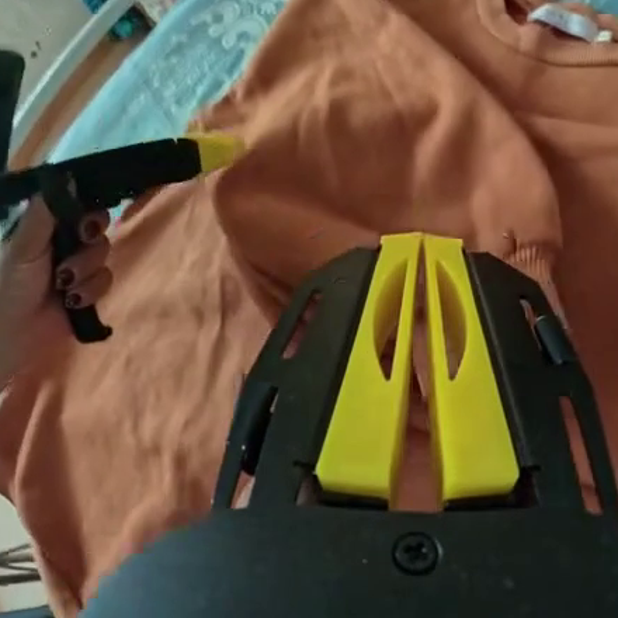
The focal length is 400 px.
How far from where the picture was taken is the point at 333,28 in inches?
17.94

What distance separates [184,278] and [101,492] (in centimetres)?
36.8

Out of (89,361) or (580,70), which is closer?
(580,70)

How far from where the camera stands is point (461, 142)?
33.8cm

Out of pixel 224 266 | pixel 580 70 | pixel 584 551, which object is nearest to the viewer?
pixel 584 551

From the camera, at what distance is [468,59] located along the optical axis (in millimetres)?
380

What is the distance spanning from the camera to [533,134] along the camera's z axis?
1.032 feet

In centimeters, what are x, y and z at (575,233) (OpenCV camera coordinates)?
(22.9, -6.2, 28.6)

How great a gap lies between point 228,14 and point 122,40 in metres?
2.812

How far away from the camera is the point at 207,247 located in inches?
21.57

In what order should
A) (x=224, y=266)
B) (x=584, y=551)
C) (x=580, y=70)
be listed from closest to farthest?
(x=584, y=551)
(x=580, y=70)
(x=224, y=266)

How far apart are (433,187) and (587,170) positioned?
0.151 metres

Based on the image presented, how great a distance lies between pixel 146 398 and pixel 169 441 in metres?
0.073

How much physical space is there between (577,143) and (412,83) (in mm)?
195

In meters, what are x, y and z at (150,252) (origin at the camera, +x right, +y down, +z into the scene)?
(-0.251, -0.081, 0.610)

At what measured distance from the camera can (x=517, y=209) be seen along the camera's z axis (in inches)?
11.11

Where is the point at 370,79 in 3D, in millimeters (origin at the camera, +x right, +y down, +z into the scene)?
(60, -267, 411)

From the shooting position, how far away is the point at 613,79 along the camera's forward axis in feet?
0.930

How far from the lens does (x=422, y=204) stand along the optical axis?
36.1 centimetres

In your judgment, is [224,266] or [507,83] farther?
[224,266]

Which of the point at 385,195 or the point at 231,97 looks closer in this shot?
the point at 385,195

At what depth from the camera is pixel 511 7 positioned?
36.5 cm

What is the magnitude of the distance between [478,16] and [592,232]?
33.1cm
